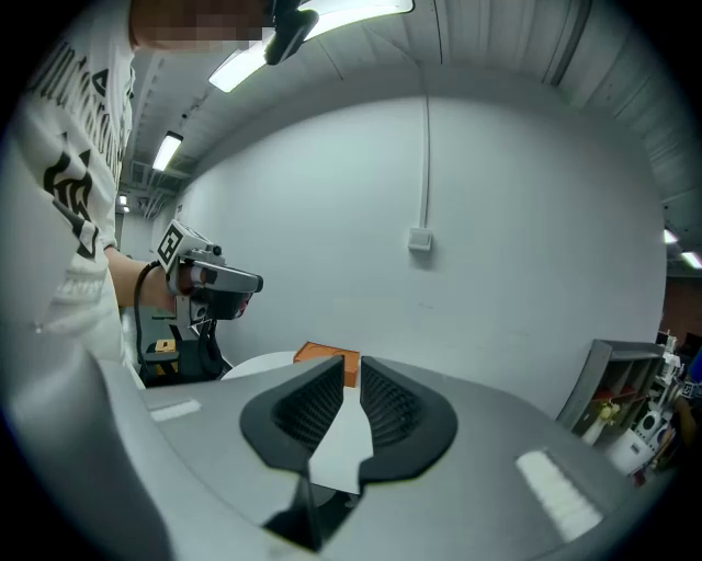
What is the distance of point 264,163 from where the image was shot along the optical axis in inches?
41.21

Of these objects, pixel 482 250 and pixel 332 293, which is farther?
pixel 332 293

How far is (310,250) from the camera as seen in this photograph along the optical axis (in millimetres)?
873

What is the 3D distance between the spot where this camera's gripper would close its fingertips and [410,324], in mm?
650

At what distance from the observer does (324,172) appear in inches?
32.87

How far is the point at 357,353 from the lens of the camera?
0.690 metres

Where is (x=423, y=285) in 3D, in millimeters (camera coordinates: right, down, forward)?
(305, 27, 659)

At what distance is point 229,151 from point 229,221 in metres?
0.953

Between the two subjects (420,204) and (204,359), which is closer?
(420,204)

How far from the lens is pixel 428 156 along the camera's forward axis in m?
0.622

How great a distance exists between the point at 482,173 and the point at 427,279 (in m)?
0.541

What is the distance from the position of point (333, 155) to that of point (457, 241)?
0.793 m

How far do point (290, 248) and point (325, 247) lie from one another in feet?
0.802

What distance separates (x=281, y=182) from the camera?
3.169 feet

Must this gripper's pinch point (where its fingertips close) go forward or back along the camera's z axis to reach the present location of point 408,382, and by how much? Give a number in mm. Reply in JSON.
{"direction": "back", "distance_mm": 32}

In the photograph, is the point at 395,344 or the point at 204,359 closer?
the point at 395,344

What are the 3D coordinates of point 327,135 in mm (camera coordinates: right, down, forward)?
(-142, -883, 827)

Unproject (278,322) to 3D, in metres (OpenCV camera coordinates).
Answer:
(-0.461, 0.278, 0.988)

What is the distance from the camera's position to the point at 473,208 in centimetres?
56.8

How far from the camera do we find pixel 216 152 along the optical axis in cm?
148.3

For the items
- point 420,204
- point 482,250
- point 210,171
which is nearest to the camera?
point 482,250

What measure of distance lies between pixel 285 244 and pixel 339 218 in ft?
1.232

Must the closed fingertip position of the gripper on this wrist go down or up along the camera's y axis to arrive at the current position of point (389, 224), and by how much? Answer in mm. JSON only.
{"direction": "up", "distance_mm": 298}

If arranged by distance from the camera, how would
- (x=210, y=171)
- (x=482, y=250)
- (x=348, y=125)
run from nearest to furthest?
(x=482, y=250) < (x=348, y=125) < (x=210, y=171)

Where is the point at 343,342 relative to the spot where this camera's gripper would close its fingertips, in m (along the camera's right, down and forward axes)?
(-0.027, 0.267, 0.699)

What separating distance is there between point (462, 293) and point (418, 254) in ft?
0.789

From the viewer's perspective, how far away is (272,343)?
1.020m
